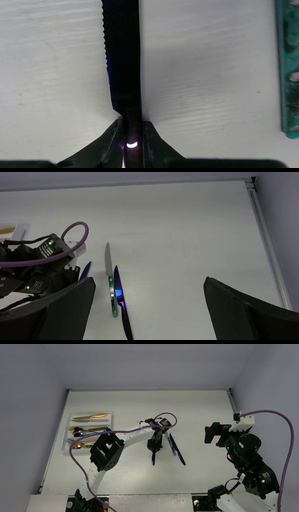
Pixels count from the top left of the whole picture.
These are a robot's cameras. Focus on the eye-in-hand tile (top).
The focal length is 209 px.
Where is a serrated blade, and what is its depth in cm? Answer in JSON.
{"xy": [122, 50], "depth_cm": 11.2}
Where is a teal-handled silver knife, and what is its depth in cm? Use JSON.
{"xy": [292, 50], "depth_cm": 11.0}
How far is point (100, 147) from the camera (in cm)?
9.3
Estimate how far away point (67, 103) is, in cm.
13.5
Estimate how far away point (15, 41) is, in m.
0.110
